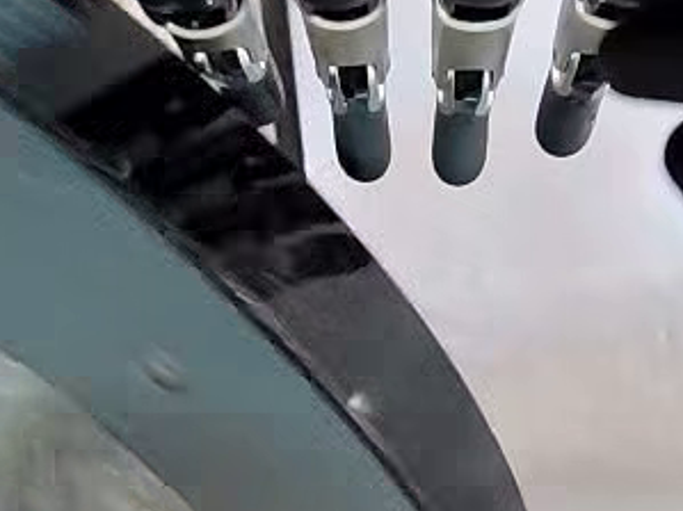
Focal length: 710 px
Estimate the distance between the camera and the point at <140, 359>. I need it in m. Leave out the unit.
0.104

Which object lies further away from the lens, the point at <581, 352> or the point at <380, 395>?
point at <581, 352>

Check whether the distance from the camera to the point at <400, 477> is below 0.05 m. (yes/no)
no

